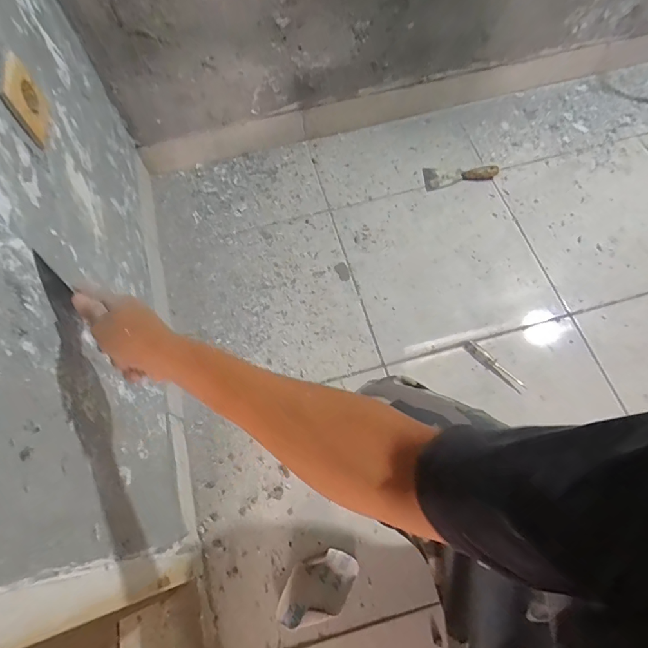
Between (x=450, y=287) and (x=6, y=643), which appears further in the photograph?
(x=450, y=287)

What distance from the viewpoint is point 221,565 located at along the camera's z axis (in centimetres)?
71.8

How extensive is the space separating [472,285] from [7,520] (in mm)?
856

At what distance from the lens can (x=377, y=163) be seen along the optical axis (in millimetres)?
1050

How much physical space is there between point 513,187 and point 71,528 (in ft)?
3.48

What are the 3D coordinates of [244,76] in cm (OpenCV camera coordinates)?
(-16.6, -51.7, 88.9)

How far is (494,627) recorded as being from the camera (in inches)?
15.47

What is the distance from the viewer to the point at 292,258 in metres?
0.96

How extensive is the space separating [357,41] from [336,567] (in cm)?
101.7

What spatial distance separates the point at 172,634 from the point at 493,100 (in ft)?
4.32

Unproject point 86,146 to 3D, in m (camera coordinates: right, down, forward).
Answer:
(-0.376, -0.281, 0.672)

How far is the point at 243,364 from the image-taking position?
1.271 feet

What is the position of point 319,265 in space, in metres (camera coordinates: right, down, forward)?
(-0.009, -0.132, 0.953)

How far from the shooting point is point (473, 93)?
1081 mm

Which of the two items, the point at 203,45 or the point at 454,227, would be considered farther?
the point at 454,227

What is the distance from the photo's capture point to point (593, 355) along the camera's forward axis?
0.84 meters

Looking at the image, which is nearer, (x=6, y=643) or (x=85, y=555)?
(x=6, y=643)

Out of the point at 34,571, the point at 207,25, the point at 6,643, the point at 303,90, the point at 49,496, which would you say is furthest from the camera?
the point at 303,90

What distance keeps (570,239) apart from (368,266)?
45.8 centimetres

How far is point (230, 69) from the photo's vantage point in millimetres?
869

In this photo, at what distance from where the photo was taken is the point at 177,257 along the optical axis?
96.4 cm

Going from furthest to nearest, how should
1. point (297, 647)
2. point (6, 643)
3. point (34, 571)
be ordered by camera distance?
point (297, 647) > point (34, 571) > point (6, 643)

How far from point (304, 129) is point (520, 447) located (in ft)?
3.26
